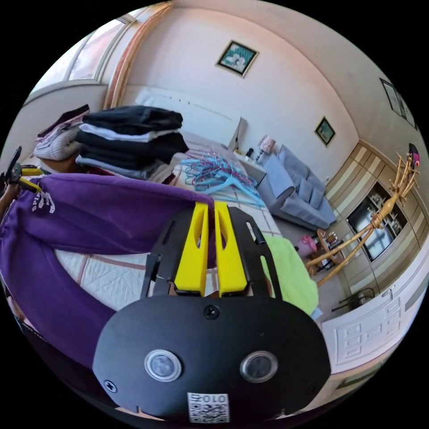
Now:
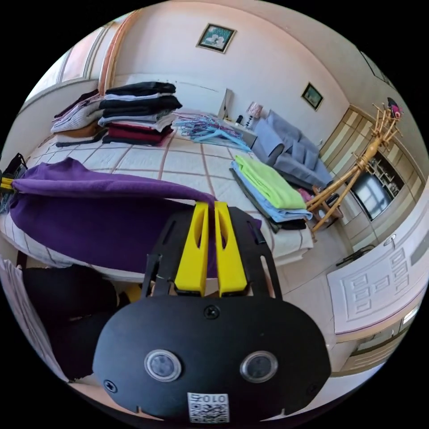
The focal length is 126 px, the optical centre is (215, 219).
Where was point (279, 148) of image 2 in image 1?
[289, 190]
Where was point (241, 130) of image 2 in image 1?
[251, 167]
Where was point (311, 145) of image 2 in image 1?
[318, 183]
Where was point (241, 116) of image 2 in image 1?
[251, 149]
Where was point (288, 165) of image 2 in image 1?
[295, 207]
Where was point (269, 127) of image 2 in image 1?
[279, 164]
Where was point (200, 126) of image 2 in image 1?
[209, 171]
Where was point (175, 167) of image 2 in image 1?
hidden
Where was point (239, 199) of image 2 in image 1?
hidden
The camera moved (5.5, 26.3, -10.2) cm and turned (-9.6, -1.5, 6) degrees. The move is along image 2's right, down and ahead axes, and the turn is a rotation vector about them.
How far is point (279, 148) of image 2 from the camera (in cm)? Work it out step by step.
Same point in image 1: (289, 190)
Lens distortion: too large to triangulate
Depth ≈ 136.7 cm
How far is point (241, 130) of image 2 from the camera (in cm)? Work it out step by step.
Same point in image 1: (251, 167)
Lens distortion: too large to triangulate
Depth ≈ 159.4 cm
